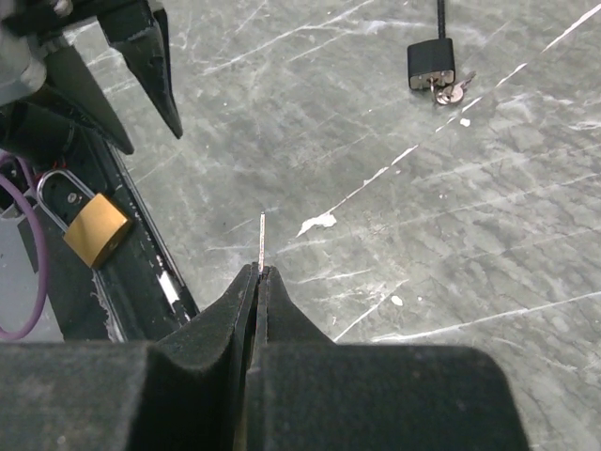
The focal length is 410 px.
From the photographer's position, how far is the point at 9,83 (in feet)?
0.390

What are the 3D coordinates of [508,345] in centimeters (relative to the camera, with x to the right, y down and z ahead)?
(13.2, 7.6, 26.6)

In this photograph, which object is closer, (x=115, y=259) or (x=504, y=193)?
(x=504, y=193)

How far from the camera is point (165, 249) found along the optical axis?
35.9 cm

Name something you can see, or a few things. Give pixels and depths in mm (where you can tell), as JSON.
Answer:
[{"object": "key", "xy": [262, 240]}, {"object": "padlock", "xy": [96, 230], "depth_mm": 362}]

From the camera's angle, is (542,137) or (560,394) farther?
(542,137)

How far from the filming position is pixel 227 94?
38.3 cm

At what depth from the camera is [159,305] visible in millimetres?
343

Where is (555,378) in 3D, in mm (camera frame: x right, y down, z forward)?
(154, 92, 255)

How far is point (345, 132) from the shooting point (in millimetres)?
337

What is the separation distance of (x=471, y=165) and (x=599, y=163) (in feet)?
0.254

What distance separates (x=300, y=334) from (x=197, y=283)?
27.2cm

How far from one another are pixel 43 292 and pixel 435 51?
37.9cm

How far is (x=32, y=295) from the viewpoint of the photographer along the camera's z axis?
1.251 ft

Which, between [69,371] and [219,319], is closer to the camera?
[69,371]

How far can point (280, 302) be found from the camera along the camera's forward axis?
10.5 cm

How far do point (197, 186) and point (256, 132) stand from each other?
72 mm

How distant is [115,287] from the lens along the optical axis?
14.16 inches
